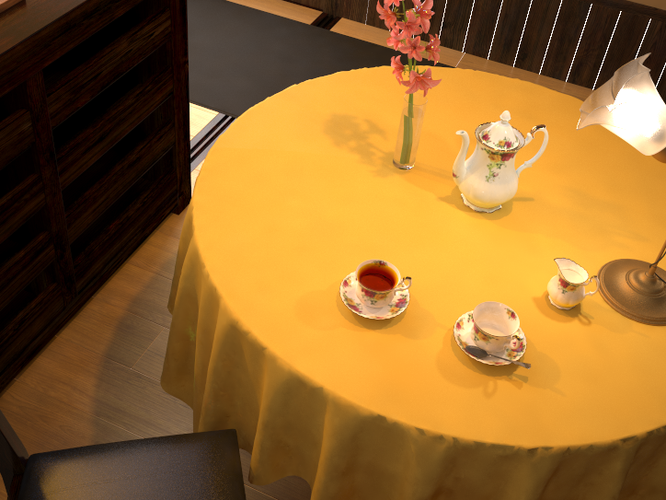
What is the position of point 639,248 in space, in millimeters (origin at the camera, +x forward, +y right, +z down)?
(1876, 700, -5)

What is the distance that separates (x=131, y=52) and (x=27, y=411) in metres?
1.01

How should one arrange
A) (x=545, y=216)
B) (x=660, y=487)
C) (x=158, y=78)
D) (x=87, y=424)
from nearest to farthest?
(x=660, y=487)
(x=545, y=216)
(x=87, y=424)
(x=158, y=78)

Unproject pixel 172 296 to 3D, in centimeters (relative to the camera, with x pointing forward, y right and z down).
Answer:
(206, -41, 12)

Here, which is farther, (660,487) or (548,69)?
(548,69)

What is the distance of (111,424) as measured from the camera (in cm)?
220

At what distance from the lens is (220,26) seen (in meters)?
3.86

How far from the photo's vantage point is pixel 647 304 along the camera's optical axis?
1.72 metres

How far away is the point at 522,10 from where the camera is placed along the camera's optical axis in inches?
144

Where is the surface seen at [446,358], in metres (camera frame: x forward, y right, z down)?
(1.58, 0.22, 0.21)

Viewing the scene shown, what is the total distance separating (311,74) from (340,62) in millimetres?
184

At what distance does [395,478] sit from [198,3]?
3068 millimetres

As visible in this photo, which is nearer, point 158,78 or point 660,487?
point 660,487

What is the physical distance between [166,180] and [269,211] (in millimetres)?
931

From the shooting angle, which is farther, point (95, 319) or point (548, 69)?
point (548, 69)

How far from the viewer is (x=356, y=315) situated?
64.4 inches

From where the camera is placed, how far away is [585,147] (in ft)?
7.08

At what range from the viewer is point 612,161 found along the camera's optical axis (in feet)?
6.96

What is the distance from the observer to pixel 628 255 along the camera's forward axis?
1854 millimetres

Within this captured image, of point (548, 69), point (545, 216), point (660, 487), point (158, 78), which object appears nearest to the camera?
point (660, 487)

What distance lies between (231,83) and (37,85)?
5.51 ft

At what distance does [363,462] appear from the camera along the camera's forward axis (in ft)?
5.13

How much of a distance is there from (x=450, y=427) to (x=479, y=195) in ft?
1.98
